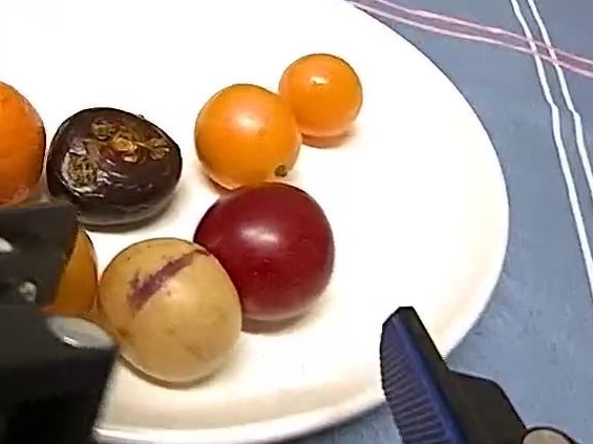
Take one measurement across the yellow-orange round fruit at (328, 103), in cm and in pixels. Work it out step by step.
Real size ≈ 3.5 cm
Endpoints: (303, 57), (345, 133)
Apparent size = √((345 − 303)² + (133 − 57)²) = 87 px
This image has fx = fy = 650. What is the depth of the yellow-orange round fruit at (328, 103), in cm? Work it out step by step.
Depth = focal length × real size ÷ apparent size = 650 × 3.5 ÷ 87 = 26.1 cm
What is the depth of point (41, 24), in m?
0.288
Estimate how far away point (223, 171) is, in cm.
22.3
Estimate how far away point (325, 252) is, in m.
0.181
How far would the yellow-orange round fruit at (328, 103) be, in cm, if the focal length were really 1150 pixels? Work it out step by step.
Depth = focal length × real size ÷ apparent size = 1150 × 3.5 ÷ 87 = 46.3 cm
